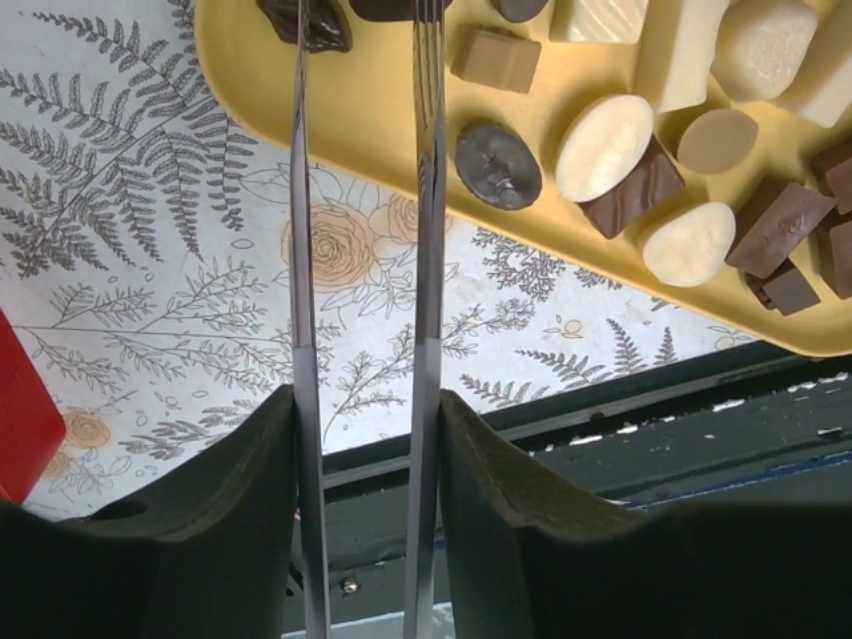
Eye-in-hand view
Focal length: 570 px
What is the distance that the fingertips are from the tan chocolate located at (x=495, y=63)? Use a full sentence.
The distance from the fingertips to the tan chocolate located at (x=495, y=63) is 112 mm.

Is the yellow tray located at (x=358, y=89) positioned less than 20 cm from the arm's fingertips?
Yes

